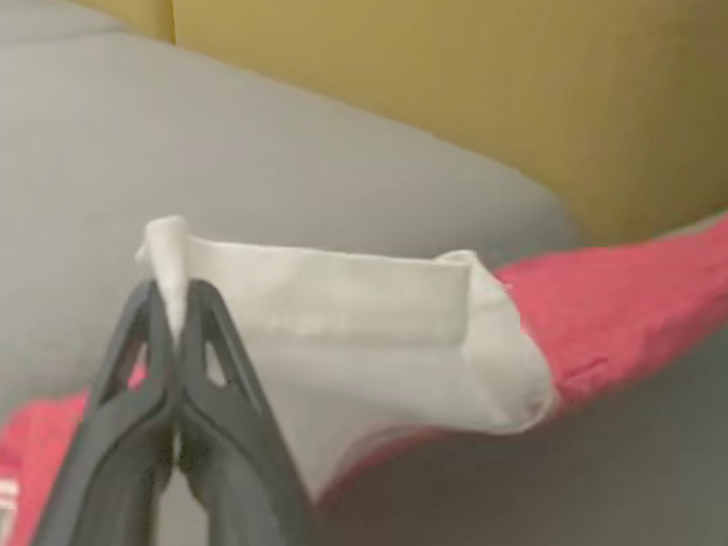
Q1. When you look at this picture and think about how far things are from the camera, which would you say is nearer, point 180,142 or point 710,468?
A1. point 710,468

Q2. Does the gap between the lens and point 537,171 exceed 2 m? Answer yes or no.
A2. no

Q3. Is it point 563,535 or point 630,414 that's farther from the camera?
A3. point 630,414

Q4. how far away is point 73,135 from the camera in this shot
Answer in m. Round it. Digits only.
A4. 0.72

